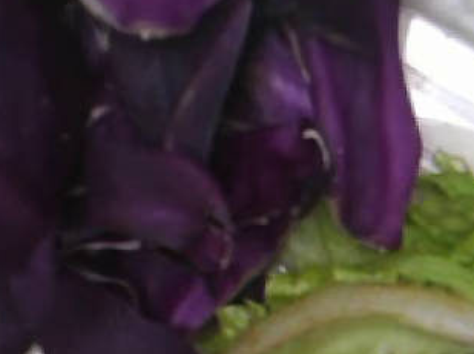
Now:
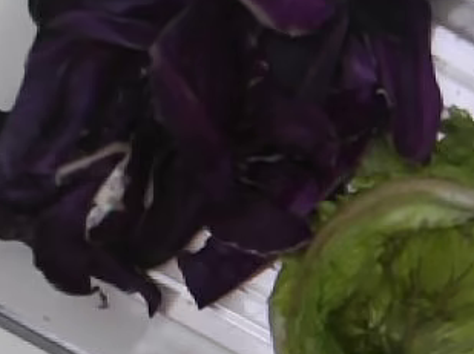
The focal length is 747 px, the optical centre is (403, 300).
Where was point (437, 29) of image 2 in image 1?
[413, 22]
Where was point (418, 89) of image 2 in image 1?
[380, 124]
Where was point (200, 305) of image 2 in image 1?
out of view
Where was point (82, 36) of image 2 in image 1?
out of view
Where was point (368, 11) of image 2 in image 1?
out of view
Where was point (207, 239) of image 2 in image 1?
out of view
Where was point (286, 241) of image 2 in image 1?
out of view
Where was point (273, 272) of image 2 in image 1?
out of view
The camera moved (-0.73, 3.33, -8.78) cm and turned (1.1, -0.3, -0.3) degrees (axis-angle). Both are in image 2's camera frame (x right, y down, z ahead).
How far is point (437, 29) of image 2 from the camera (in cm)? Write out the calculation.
Match in image 1: (413, 22)
Lens distortion: small
With the camera's turn undone = (413, 22) rotated by (-1.1, 0.3, 0.3) degrees = (418, 38)
Disparity in x = 418 − 437 = -19 px
Pixels from centre = 418 − 403 = 15 px
Depth = (focal length × move right − pixels from centre × move ahead) ÷ disparity = (747 × (-0.73) − 15 × (-8.78)) ÷ (-19) = (-545.31 − (-131.7)) ÷ (-19) = -413.61 ÷ (-19) = 21.8 cm
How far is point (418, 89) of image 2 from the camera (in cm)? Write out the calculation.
Match in image 1: (380, 124)
Lens distortion: small
With the camera's turn undone = (380, 124) rotated by (-1.1, 0.3, 0.3) degrees = (385, 139)
Disparity in y = 139 − 89 = 50 px
Pixels from centre = 139 − 300 = -161 px
Depth = (focal length × move down − pixels from centre × move ahead) ÷ disparity = (747 × 3.33 − (-161) × (-8.78)) ÷ 50 = (2487.51 − 1413.58) ÷ 50 = 1073.93 ÷ 50 = 21.5 cm
